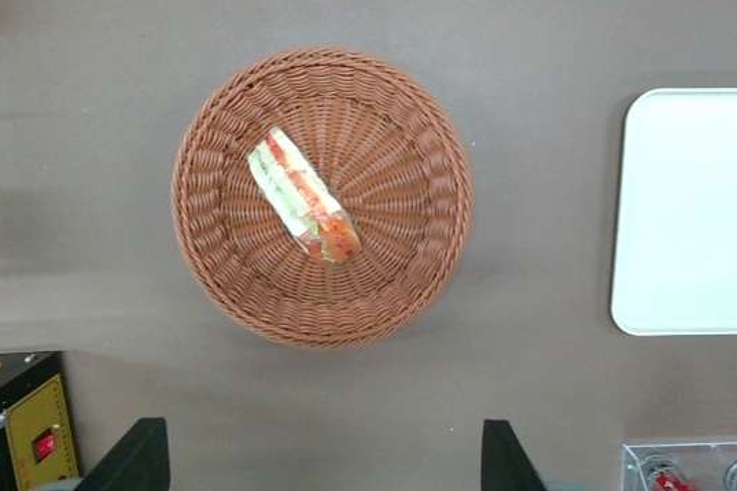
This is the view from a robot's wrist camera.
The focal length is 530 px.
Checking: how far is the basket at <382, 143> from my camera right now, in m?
Depth: 0.551 m.

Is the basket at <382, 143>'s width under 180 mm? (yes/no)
no

